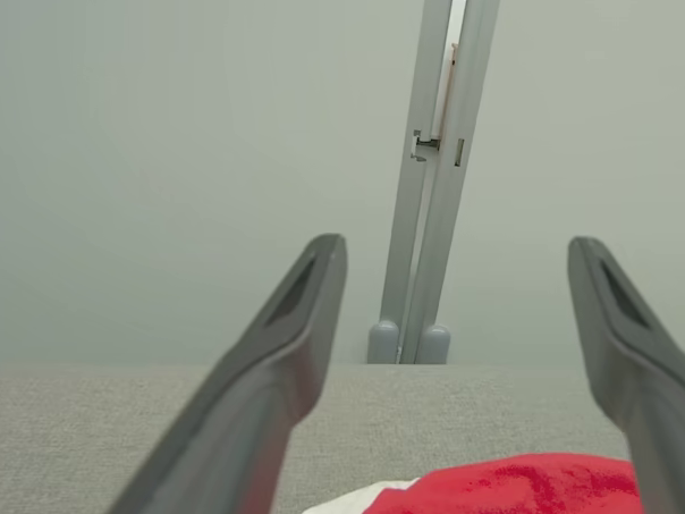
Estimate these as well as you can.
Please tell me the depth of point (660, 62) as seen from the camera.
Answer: ~62.9 centimeters
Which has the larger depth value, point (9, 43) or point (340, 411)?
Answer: point (9, 43)
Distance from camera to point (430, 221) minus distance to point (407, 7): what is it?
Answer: ~10.5 centimeters
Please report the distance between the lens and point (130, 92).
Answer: ~62.5 centimeters
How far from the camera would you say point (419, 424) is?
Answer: ~37.9 centimeters
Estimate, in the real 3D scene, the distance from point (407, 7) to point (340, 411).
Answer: ~44.3 centimeters
